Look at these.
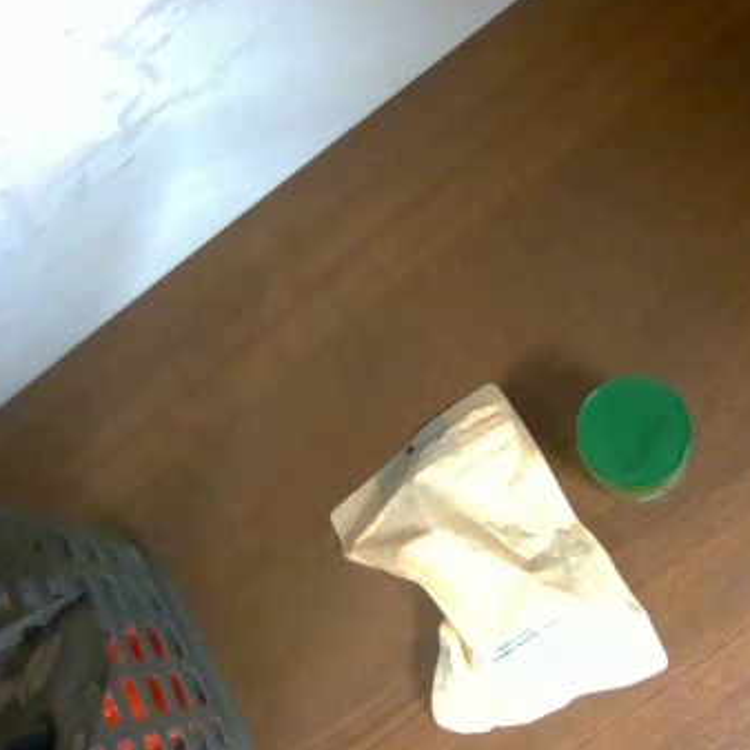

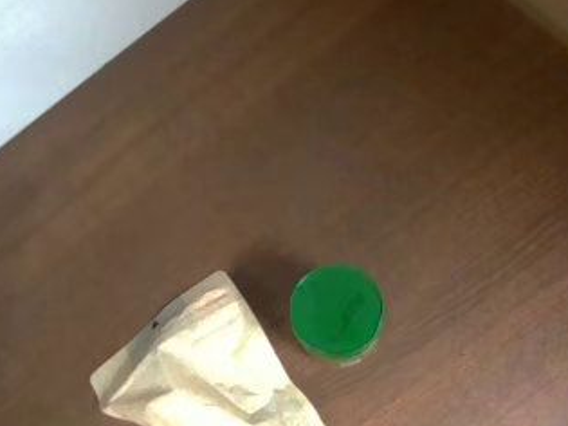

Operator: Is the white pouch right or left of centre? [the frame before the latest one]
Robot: Right
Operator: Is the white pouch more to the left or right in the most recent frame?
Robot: Left
